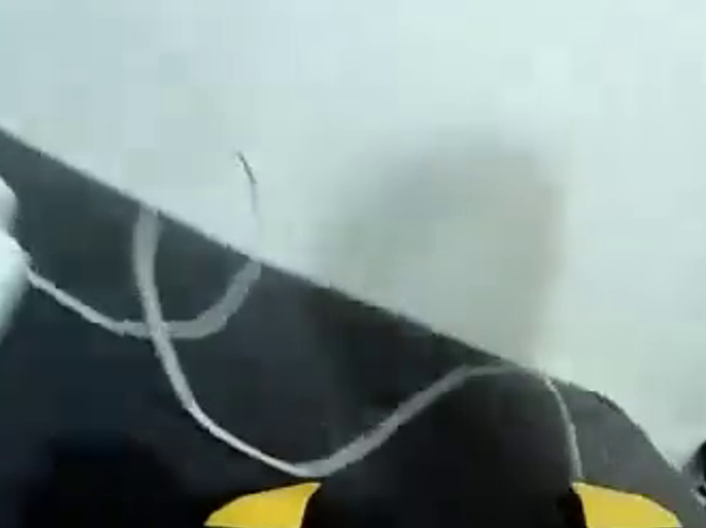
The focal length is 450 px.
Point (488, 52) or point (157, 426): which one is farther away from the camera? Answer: point (488, 52)
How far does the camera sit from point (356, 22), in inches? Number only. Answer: 13.5
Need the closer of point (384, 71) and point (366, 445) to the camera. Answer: point (366, 445)
